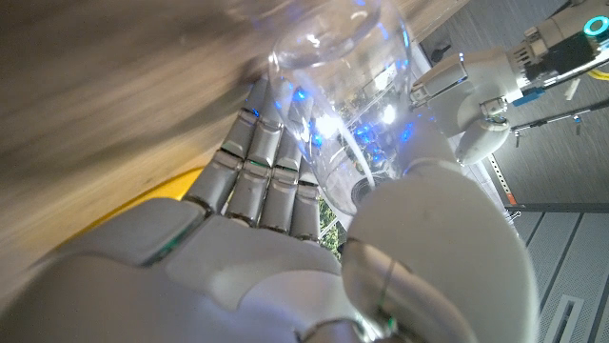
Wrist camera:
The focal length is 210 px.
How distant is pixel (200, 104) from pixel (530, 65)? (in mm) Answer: 319 mm
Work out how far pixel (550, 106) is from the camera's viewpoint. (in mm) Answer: 1368 mm
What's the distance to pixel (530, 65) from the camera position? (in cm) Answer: 22.3 cm
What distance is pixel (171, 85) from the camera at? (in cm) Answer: 7.2 cm
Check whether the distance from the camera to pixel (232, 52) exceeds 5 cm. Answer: yes
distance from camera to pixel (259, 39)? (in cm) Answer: 8.1 cm
